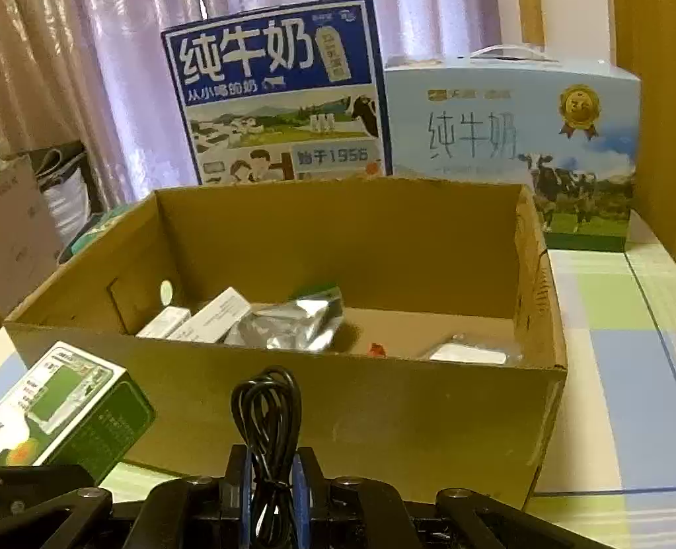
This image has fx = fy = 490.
### Which of these is closer to the viewer: the surface at (602,345) or the surface at (485,374)?
the surface at (485,374)

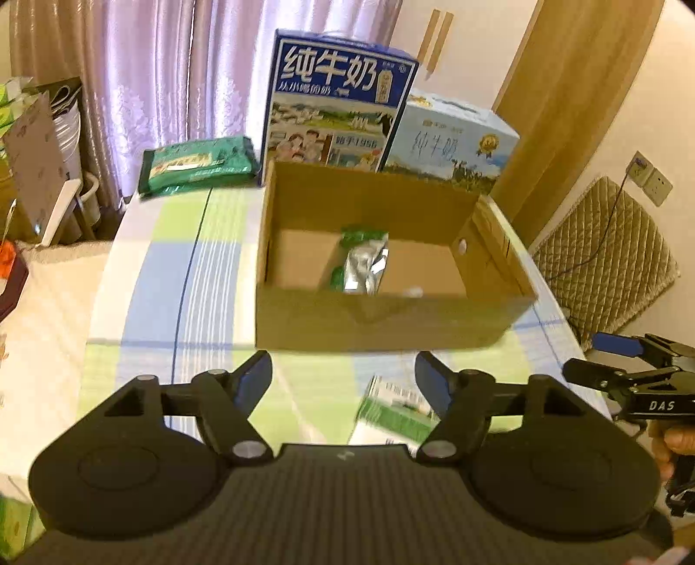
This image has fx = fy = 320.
### Which of these is closer to the viewer: the surface at (588,412) or the surface at (487,523)?
the surface at (487,523)

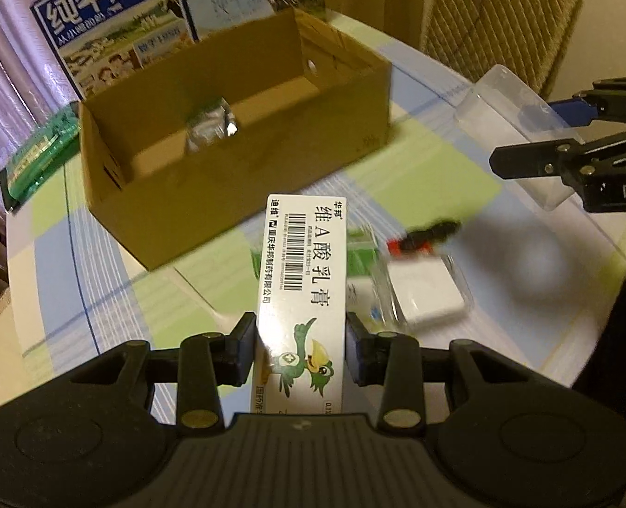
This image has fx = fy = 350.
### Which of these is closer to the viewer: the surface at (590,202) or the surface at (347,74)?
the surface at (590,202)

